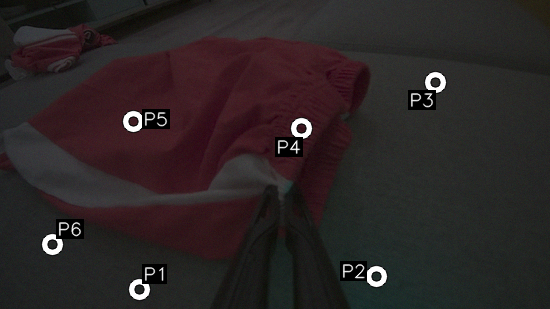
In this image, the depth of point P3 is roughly 22.2 cm.
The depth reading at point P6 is 13.7 cm.
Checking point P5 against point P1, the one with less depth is point P1.
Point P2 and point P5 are 20.0 cm apart.
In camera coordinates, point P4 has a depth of 10.5 cm.
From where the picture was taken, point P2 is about 10.1 cm away.
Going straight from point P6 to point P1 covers 8.0 cm.
